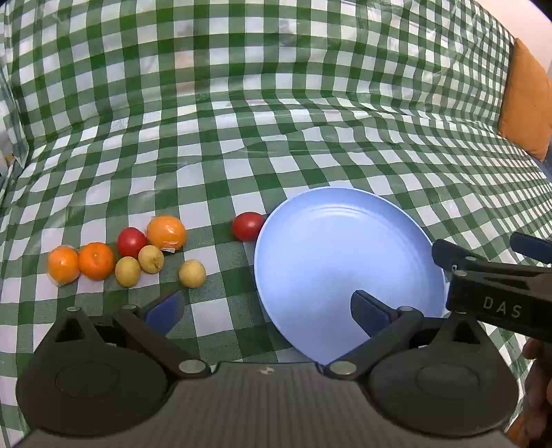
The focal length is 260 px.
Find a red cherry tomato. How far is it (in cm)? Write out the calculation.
Location: (246, 226)
Edge pixels: (240, 240), (252, 212)
Size in pixels = √((252 - 240)² + (240 - 212)²) = 30 px
Physical size ≈ 3.0 cm
Distance from the camera = focal length × physical size / size in pixels = 260 × 3.0 / 30 = 26.0 cm
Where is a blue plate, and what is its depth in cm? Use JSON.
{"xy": [328, 243], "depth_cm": 25.9}
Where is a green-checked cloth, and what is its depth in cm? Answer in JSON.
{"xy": [204, 112], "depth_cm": 37.8}
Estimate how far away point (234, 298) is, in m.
0.221
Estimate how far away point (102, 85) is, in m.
0.318
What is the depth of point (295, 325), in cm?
20.4
